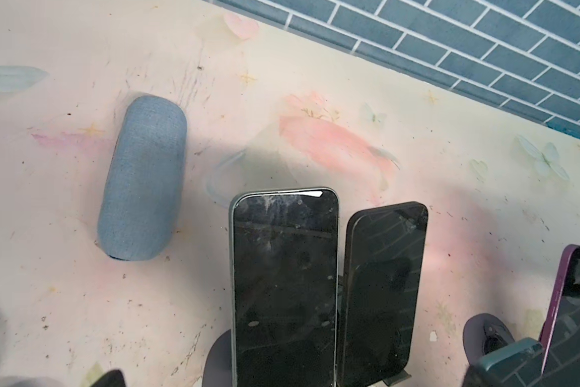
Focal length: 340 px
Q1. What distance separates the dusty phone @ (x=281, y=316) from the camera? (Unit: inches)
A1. 8.4 inches

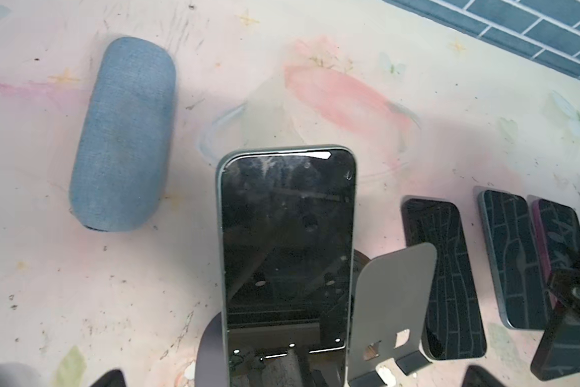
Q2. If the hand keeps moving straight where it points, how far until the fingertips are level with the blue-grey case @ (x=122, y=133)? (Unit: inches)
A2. 7.4 inches

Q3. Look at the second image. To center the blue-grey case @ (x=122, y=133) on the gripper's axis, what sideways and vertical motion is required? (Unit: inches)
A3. Left: 5.0 inches / up: 0.2 inches

